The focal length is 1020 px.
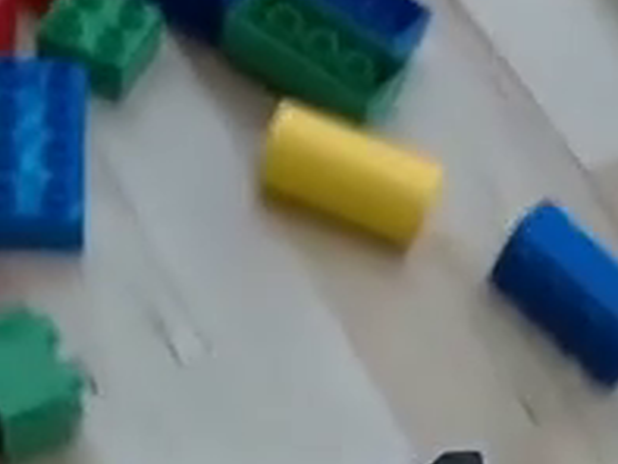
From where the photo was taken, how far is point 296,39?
39.9 centimetres

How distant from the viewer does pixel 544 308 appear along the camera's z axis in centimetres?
35.7

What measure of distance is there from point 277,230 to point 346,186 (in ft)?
0.099

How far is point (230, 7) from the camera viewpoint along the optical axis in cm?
39.9

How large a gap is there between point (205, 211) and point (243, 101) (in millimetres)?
54

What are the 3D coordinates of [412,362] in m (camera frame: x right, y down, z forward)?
(0.036, 0.045, 0.347)

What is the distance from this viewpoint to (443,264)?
374 millimetres

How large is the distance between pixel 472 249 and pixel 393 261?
0.032 meters

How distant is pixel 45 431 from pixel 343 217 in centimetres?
12.6

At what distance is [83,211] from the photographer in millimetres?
339

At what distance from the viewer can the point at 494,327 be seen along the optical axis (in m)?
0.362

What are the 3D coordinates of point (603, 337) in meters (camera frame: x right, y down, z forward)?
(0.103, 0.036, 0.343)

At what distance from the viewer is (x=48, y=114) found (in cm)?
35.2

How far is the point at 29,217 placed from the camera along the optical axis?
335 mm

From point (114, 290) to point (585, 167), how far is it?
0.642 ft

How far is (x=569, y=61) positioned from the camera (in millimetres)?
453

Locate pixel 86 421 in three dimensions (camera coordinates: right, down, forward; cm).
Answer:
(-6.4, 5.7, 31.6)
